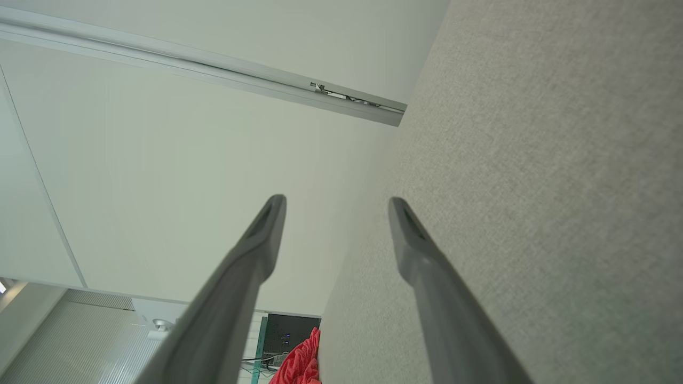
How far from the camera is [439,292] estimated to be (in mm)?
67

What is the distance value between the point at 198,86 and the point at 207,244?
55.9cm

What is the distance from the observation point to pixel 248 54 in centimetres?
58.7

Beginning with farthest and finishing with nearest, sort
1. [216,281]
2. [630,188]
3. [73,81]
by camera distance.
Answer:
[73,81]
[630,188]
[216,281]

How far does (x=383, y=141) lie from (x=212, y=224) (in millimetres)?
626

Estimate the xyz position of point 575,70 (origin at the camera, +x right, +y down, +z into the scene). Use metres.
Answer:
(0.126, -0.064, 0.134)

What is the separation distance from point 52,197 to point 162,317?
0.891 meters

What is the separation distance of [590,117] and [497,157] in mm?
58

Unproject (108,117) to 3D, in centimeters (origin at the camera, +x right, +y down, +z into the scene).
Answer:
(-59.9, -18.6, 65.1)

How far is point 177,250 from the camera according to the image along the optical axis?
941mm

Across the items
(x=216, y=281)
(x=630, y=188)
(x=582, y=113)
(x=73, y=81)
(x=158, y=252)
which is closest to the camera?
(x=216, y=281)

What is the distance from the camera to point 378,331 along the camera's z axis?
30.2 cm

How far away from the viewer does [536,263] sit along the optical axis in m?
0.139

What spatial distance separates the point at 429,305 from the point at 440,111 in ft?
0.789

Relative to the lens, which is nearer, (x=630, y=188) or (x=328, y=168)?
(x=630, y=188)

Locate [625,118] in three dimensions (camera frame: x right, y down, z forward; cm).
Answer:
(12.6, -3.2, 10.9)

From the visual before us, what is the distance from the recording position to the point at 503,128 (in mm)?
176

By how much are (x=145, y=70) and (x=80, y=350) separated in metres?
1.860

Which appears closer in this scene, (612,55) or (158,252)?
(612,55)

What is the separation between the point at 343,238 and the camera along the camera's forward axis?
3.075 feet

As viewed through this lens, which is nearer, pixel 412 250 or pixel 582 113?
pixel 412 250

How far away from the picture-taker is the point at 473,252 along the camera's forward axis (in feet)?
0.603

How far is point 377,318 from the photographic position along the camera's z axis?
311mm
